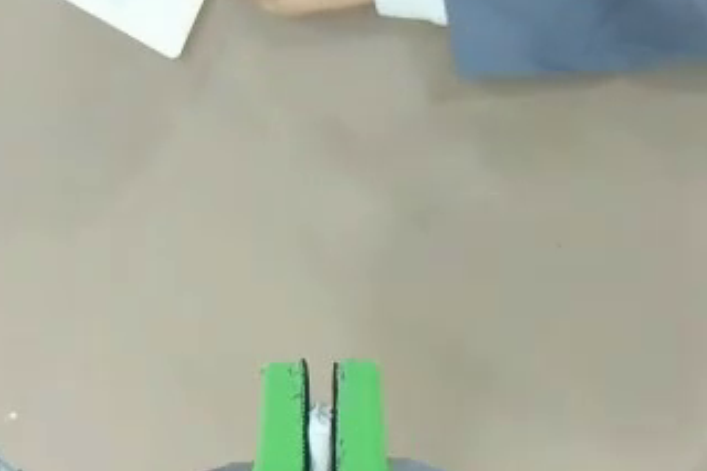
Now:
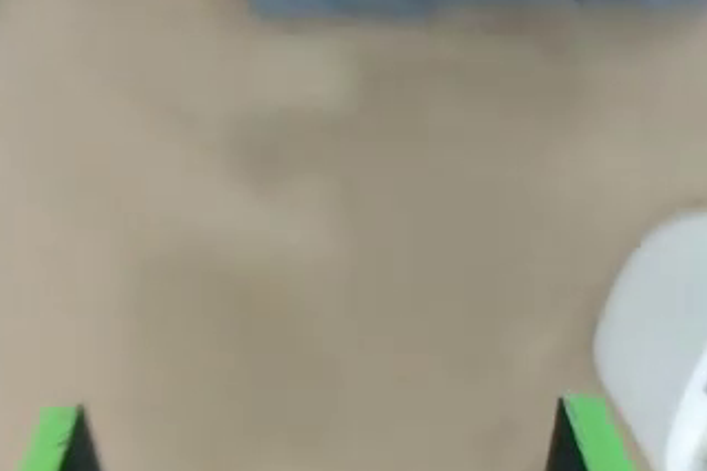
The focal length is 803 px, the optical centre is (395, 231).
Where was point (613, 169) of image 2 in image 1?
out of view
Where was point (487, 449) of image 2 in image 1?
out of view
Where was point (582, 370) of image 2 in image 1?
out of view
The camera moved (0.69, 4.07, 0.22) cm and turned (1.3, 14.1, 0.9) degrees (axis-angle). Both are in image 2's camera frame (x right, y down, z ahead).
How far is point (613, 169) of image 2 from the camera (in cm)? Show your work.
Same point in image 1: out of view, so can't triangulate
Estimated depth ≈ 43.6 cm
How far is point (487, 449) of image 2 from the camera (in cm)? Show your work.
Same point in image 1: out of view, so can't triangulate
Estimated depth ≈ 47.0 cm
